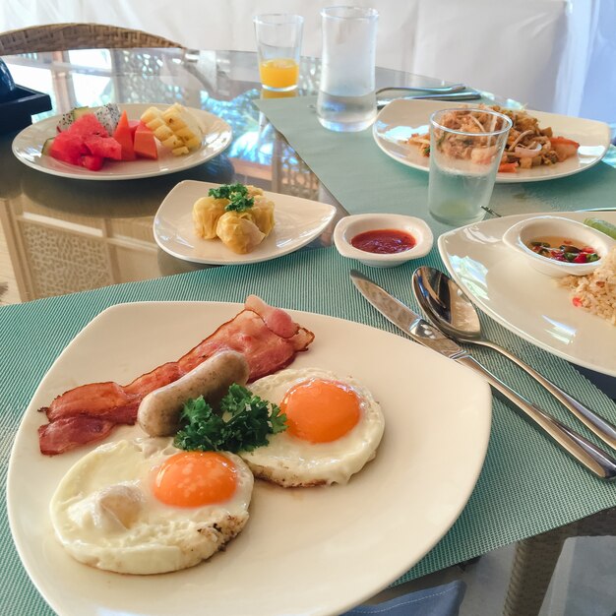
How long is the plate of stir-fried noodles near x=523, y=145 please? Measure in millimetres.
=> The real-world length of the plate of stir-fried noodles near x=523, y=145 comes to approximately 231 mm.
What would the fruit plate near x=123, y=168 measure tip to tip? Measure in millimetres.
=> Judging from the image, the fruit plate near x=123, y=168 is about 205 mm long.
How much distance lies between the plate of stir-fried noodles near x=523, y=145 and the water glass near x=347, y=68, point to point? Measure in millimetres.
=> distance from the plate of stir-fried noodles near x=523, y=145 to the water glass near x=347, y=68 is roughly 194 mm
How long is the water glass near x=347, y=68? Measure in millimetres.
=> Measured end to end, the water glass near x=347, y=68 is approximately 127 mm.
